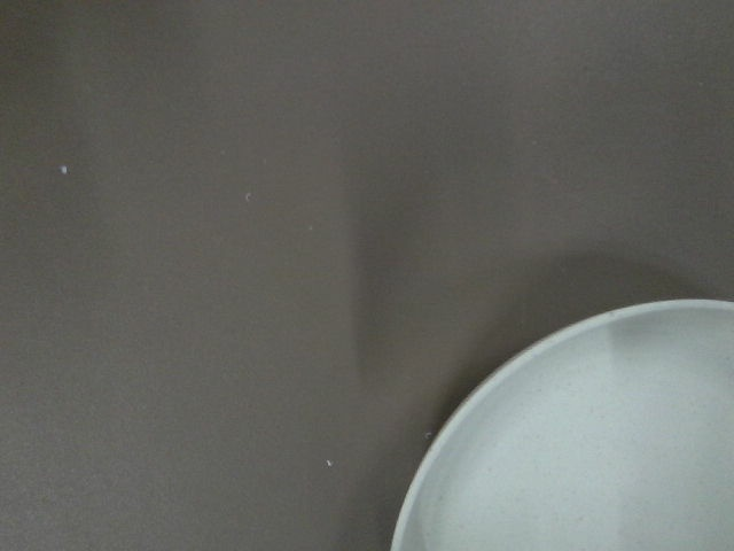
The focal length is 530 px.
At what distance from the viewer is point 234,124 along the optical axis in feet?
0.591

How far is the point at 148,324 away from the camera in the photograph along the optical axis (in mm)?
187

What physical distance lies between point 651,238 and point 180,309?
0.582ft

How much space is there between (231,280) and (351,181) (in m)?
0.055

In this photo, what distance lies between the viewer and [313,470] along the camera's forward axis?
0.203 meters

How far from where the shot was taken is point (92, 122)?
0.175 metres

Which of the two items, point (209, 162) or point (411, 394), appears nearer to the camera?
point (209, 162)

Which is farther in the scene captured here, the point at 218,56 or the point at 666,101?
the point at 666,101

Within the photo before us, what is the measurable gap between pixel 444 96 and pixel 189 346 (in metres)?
0.126

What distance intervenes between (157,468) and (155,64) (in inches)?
5.57

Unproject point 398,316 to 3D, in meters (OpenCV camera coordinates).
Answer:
(0.011, 0.014, 0.197)

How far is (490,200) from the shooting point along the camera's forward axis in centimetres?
19.4

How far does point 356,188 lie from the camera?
188 millimetres

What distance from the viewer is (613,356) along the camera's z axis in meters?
0.199

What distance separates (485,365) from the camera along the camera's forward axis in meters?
0.204

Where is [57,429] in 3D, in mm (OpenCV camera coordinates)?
(-110, 54, 189)

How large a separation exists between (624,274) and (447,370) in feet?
0.254

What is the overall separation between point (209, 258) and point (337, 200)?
4.9cm

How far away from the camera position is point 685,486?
211mm

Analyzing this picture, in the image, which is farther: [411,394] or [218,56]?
[411,394]

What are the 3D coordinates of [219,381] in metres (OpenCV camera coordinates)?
(-0.054, 0.037, 0.193)
